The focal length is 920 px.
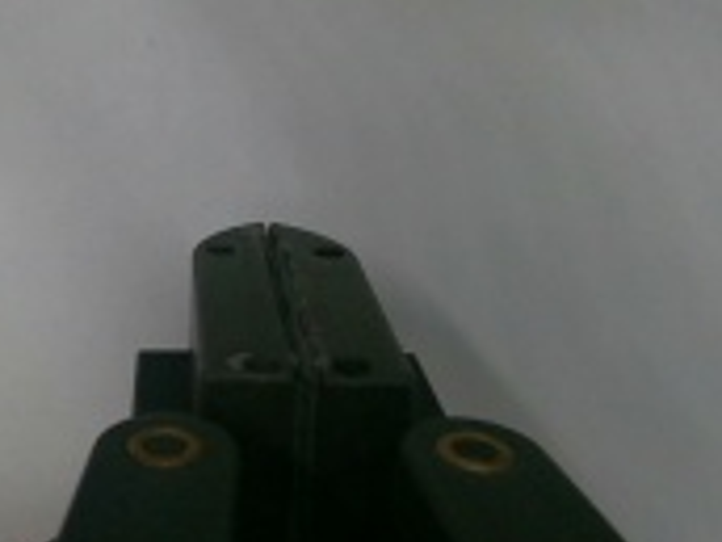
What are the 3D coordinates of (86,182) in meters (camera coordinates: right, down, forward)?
(-0.038, -0.012, 0.121)

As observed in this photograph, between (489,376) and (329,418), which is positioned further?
(489,376)

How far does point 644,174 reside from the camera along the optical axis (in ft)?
0.45

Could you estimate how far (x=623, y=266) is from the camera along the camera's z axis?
0.443 ft

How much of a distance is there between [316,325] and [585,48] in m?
0.08

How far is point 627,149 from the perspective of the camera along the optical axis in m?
0.14

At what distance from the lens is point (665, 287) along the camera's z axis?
136 mm

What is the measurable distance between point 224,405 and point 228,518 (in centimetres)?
1.5

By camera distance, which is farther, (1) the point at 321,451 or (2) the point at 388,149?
(2) the point at 388,149

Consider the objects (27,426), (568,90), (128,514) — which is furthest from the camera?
(568,90)

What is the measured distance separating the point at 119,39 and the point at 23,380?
0.163 ft

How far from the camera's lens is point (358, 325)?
0.280ft

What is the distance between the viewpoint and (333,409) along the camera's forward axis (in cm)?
7.8

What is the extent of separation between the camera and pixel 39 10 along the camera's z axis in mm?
123

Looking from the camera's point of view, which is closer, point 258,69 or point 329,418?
point 329,418

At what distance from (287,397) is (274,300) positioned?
1.3cm

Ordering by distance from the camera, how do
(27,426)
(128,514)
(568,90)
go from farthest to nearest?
(568,90) → (27,426) → (128,514)

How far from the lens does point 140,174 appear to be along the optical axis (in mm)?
123

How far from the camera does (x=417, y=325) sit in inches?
5.02

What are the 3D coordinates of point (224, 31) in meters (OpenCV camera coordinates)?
(-0.020, -0.034, 0.129)

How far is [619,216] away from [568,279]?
0.039 feet

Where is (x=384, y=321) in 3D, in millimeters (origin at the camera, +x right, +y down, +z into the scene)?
(2, 5, 86)

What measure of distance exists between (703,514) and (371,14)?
0.08 metres
